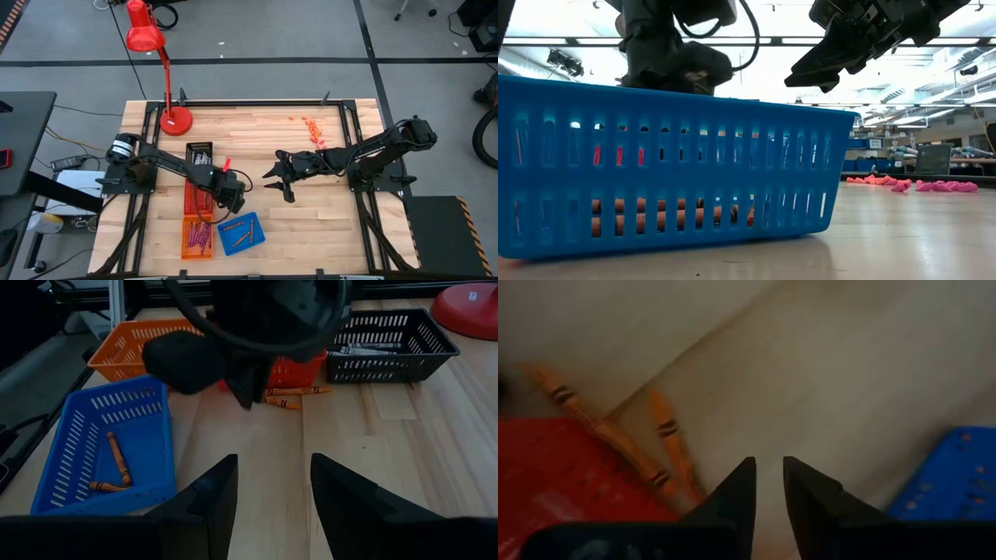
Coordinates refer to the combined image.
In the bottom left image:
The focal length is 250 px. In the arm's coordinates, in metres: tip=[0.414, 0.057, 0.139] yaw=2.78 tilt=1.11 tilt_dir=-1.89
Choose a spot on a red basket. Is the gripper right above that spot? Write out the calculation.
Red basket: at (292, 372)
Spot straight below the gripper: (275, 557)
Gap right in the picture ≈ 0.032 m
Gap up in the picture ≈ 0.201 m
Picture right, in the arm's axes = (cos(yaw), sin(yaw)) = (cos(2.78), sin(2.78)) = (-0.935, 0.354)
Picture up, in the arm's axes = (-sin(yaw), cos(yaw)) = (-0.354, -0.935)
Move = gap right × picture right + gap up × picture up = 0.032 × (-0.935, 0.354) + 0.201 × (-0.354, -0.935) = (-0.101, -0.177) m
Goal = tip + move = (0.414, 0.057) + (-0.101, -0.177) = (0.313, -0.120) m
Distance to move = √((-0.101)² + (-0.177)²) = 0.204 m
Lined up (within 0.02 m)? 0.204 ≥ 0.02, so no
